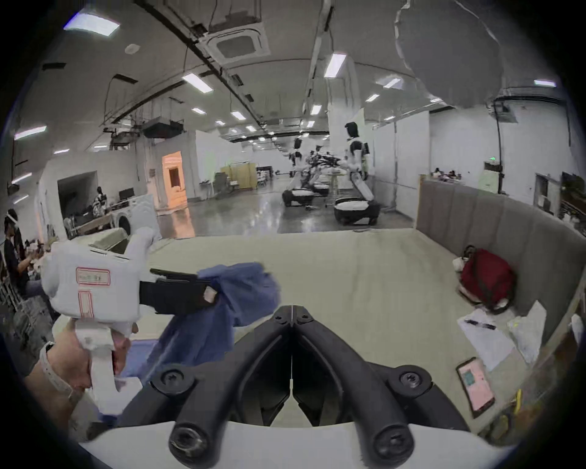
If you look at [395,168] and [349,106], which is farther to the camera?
[349,106]

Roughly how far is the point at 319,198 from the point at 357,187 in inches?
88.32

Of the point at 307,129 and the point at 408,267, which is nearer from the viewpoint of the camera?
the point at 408,267

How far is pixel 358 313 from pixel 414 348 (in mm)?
195

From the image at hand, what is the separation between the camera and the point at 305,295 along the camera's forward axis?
21.67 inches

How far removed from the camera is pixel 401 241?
86.9cm

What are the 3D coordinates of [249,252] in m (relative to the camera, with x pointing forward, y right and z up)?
(0.894, -0.230, -0.091)

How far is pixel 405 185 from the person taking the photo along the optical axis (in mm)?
2574

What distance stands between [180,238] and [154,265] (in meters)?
0.41

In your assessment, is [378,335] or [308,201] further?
[308,201]

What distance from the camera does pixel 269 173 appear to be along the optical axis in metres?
7.22

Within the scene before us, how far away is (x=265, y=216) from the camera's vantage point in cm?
352.7

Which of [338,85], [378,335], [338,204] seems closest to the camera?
[378,335]

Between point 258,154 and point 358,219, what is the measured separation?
6.18 m

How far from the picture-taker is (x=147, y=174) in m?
5.34

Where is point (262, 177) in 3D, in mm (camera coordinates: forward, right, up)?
(7258, -1322, 2494)

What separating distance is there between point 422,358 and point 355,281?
0.36 m

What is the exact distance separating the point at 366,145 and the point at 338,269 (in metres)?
2.21

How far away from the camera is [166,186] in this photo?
6056mm

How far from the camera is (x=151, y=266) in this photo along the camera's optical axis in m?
0.75

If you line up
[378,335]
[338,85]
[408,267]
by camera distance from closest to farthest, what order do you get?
[378,335] → [408,267] → [338,85]

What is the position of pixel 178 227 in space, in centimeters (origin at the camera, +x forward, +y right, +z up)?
(340.8, -261.6, 17.1)

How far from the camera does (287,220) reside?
309.7cm
